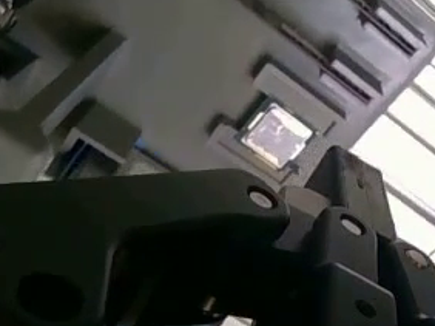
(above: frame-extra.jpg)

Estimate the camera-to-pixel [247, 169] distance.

0.381 m

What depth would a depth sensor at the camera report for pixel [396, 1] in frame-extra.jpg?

0.323 m

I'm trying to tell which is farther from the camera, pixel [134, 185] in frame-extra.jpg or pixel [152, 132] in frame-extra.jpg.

pixel [152, 132] in frame-extra.jpg

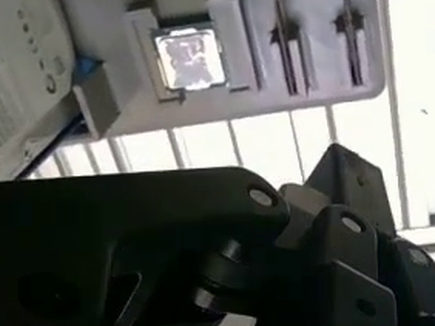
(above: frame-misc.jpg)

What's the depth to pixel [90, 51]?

0.370 m

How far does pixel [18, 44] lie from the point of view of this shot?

0.314 m

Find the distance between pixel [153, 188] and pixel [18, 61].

0.233 m

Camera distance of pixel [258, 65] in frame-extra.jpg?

0.355 m

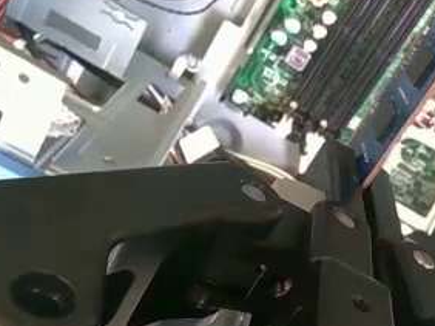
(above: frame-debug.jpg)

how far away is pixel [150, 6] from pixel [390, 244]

0.269 m

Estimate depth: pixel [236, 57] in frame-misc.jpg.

0.348 m

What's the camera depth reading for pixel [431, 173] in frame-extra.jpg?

0.380 m

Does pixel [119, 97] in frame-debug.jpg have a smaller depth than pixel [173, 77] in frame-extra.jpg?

yep

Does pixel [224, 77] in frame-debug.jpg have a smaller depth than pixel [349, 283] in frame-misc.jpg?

nope

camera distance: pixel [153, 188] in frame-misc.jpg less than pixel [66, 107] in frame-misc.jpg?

yep

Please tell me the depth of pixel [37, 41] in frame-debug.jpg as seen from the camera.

0.322 m

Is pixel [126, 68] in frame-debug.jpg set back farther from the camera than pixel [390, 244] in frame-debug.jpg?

yep

